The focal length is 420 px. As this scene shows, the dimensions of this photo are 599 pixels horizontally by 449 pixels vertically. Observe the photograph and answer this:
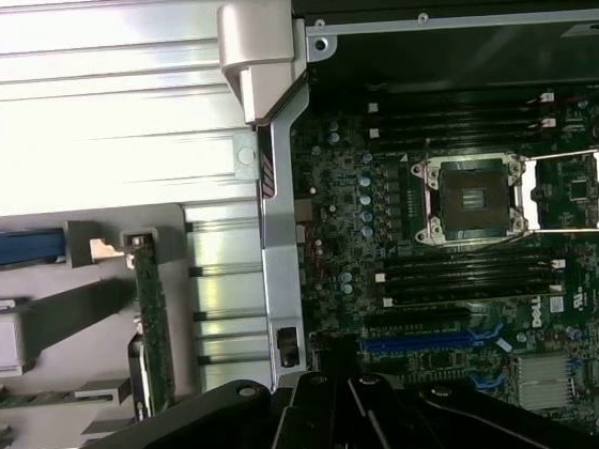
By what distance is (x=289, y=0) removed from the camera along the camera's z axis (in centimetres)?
20.0

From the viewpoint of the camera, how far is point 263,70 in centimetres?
20.4

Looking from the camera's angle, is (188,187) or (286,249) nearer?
(286,249)

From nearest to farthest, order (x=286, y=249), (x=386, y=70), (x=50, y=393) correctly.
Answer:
1. (x=286, y=249)
2. (x=386, y=70)
3. (x=50, y=393)

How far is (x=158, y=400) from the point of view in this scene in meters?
0.309

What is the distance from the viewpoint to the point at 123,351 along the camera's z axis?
0.373 metres

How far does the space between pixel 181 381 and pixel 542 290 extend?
320 mm

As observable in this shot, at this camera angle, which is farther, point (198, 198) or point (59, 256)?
point (198, 198)

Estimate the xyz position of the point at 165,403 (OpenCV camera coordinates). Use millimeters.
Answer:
(-103, 137, 322)

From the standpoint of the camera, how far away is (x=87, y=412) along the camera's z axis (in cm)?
37.1

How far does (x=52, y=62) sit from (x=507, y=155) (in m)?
0.400

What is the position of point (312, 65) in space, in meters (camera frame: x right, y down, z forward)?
(0.007, -0.079, 0.208)

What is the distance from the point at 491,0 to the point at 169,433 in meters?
0.225

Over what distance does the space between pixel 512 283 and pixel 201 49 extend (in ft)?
1.097

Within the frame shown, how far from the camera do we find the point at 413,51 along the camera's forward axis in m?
0.245

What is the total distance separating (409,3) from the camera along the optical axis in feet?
0.657

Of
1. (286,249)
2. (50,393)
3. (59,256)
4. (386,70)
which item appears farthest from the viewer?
(50,393)

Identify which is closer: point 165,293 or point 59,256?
point 59,256

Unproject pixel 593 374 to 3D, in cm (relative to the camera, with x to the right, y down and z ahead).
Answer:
(25.5, 13.1, 35.4)

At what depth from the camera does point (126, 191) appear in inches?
14.73

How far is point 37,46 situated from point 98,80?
0.201 feet

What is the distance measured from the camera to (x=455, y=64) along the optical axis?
28.9cm

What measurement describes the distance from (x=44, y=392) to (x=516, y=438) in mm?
407
